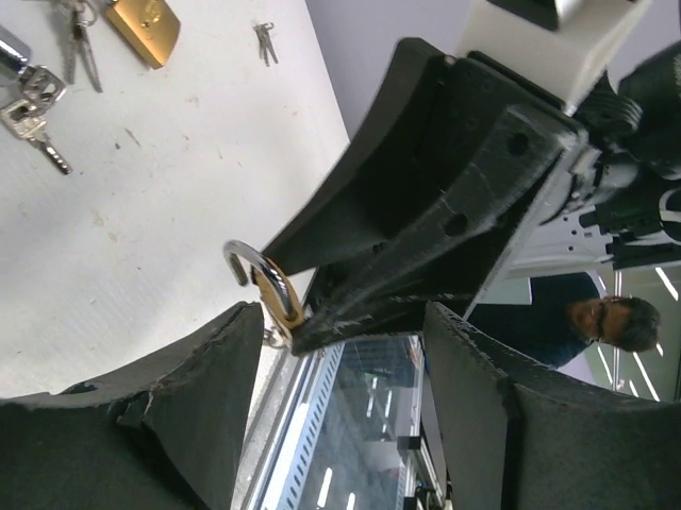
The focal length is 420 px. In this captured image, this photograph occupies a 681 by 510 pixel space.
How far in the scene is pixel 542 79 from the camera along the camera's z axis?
149 millimetres

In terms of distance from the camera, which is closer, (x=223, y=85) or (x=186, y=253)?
(x=186, y=253)

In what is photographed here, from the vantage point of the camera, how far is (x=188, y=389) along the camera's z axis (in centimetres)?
8.2

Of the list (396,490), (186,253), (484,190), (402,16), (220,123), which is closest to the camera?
(484,190)

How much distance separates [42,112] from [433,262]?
21.1 centimetres

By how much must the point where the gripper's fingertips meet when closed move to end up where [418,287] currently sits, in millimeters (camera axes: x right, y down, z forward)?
(33, -6, 27)

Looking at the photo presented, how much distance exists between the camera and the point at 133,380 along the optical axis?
0.077 meters

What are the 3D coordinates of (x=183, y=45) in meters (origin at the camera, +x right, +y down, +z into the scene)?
(-0.130, -0.177, 0.342)

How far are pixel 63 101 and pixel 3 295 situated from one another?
0.115m

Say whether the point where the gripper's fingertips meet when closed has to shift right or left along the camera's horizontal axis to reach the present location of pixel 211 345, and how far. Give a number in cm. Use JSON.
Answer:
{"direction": "left", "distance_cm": 3.1}

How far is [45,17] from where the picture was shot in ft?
0.758

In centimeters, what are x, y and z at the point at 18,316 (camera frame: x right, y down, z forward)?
(-15.3, 2.7, 19.6)

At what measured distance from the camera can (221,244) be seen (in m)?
0.354

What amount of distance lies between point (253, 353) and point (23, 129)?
0.178 meters

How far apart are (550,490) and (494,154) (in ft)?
0.350

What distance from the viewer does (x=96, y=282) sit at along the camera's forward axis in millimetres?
237

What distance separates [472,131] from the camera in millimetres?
164

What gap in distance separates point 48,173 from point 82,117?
0.149 ft

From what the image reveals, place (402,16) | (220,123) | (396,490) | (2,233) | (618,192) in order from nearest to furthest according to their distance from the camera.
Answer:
1. (2,233)
2. (618,192)
3. (220,123)
4. (402,16)
5. (396,490)

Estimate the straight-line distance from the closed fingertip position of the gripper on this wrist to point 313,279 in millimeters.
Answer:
375

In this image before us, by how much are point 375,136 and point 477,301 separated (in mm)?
85

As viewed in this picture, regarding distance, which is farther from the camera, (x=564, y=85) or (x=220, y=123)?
(x=220, y=123)

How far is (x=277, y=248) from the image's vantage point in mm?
184

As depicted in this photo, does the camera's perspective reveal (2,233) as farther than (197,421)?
Yes

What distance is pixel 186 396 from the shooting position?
0.081 meters

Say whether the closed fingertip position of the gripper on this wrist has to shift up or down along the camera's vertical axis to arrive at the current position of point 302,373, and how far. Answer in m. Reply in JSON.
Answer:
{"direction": "down", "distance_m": 0.107}

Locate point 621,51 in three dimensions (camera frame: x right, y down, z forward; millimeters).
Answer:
(424, -314, 622)
